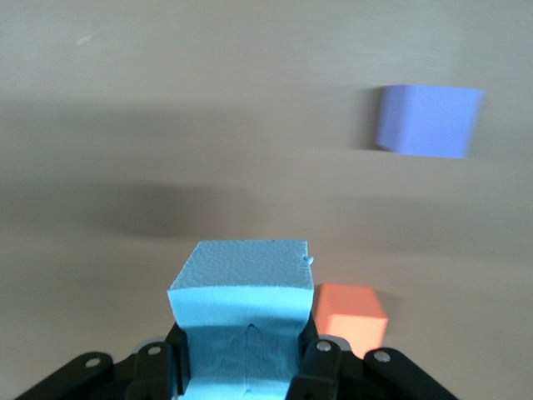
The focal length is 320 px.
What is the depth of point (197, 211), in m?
0.369
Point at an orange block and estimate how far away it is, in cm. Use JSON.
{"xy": [348, 312], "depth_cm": 36.2}
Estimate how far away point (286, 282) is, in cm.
13.1
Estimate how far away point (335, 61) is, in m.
0.312
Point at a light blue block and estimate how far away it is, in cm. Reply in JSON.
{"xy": [241, 293], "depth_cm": 12.9}
